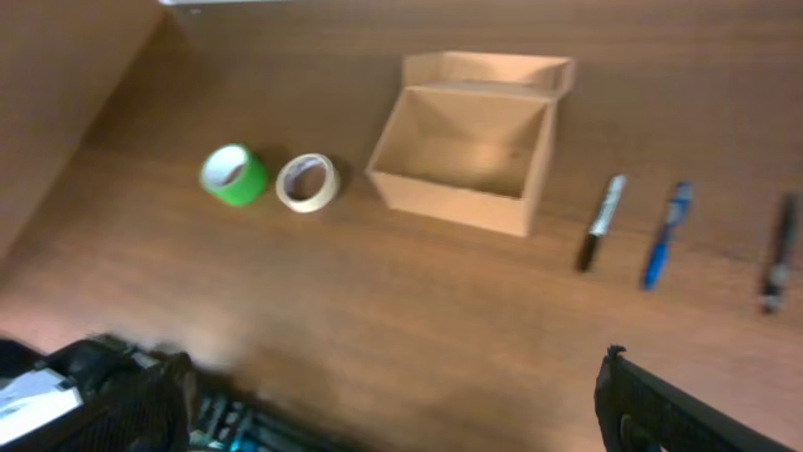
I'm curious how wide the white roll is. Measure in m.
0.098 m
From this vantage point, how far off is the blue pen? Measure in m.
0.475 m
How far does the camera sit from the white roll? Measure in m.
0.652 m
